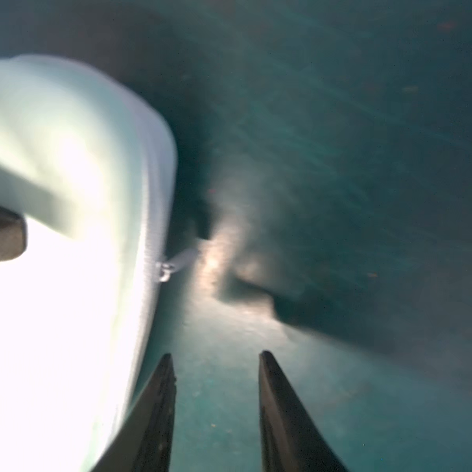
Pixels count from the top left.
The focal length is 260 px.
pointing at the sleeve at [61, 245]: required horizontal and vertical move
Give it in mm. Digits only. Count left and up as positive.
53, 40
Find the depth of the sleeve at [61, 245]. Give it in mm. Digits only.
93
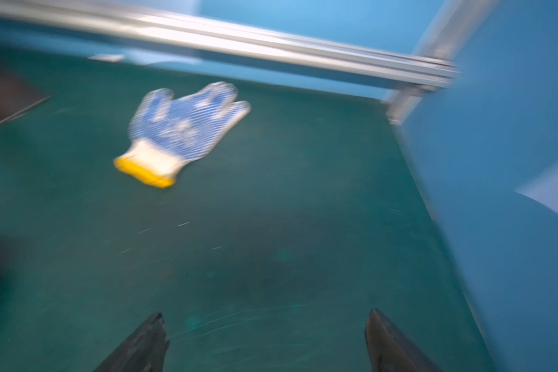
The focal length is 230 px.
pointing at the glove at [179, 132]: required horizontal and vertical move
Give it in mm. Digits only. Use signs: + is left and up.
122, 13
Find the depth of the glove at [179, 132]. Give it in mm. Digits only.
345
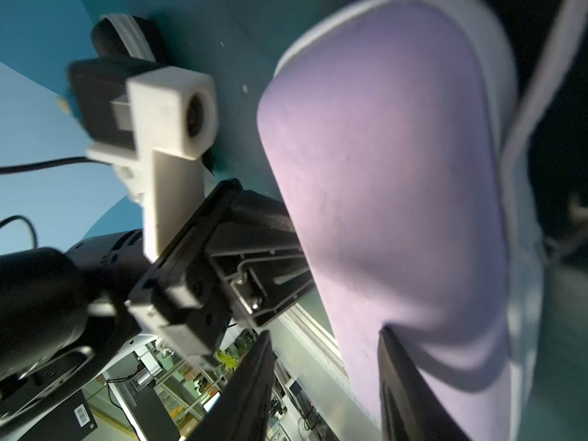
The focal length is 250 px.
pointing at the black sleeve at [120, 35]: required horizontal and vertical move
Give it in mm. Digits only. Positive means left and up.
180, 119
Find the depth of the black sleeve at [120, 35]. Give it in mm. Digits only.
220
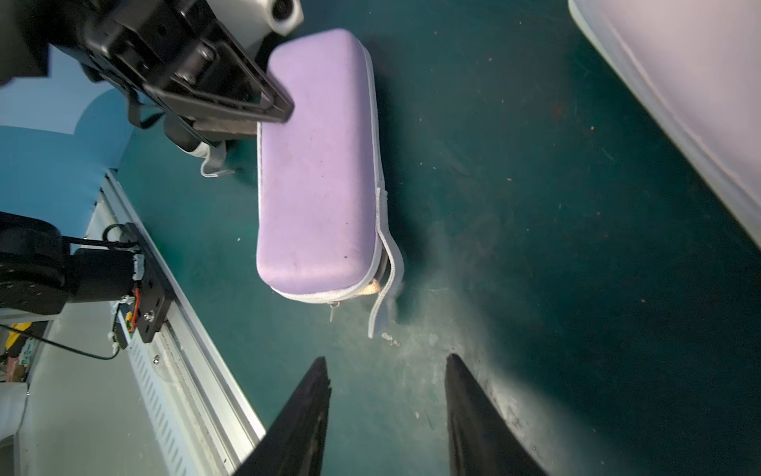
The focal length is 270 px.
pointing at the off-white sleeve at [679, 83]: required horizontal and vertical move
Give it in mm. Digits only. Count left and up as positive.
-115, 87
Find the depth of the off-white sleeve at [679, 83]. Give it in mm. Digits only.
103
